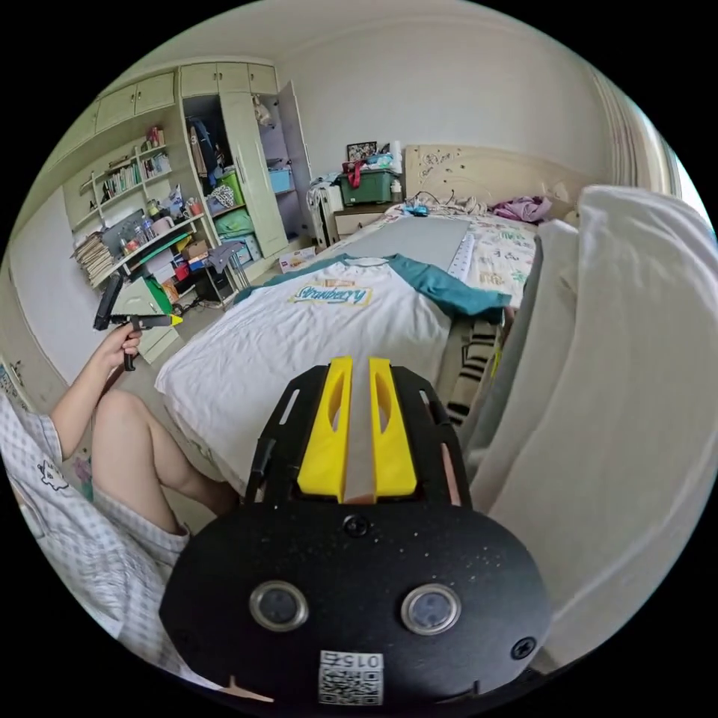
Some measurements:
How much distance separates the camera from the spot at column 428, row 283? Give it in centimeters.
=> about 60 cm
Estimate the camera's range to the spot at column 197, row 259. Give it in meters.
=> about 1.81 m
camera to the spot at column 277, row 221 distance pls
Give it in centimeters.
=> about 245 cm
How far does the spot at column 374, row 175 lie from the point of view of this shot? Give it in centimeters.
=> about 172 cm
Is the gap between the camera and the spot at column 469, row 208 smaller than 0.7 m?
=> no
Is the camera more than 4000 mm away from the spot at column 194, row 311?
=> no
